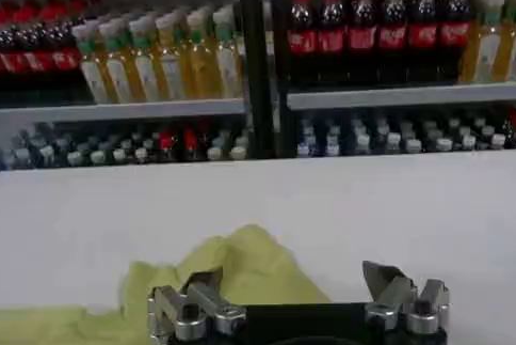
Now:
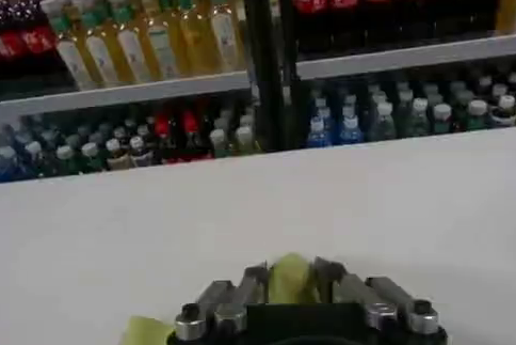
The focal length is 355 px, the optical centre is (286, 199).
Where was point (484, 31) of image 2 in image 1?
[449, 80]
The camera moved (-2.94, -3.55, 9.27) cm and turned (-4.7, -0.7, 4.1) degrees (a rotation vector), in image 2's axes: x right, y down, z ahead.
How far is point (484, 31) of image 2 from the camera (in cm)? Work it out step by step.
In image 1: (449, 80)
Lens distortion: small
With the camera's turn undone = (449, 80) rotated by (4.7, 0.7, -4.1) degrees = (449, 34)
Disparity in x = 449 - 484 = -35 px
Pixels from centre = 449 - 286 = 163 px
Depth = (focal length × move right - pixels from centre × move ahead) / disparity = (355 × (-2.94) - 163 × 9.27) / (-35) = (-1043.7 - 1511.01) / (-35) = -2554.71 / (-35) = 73.0 cm
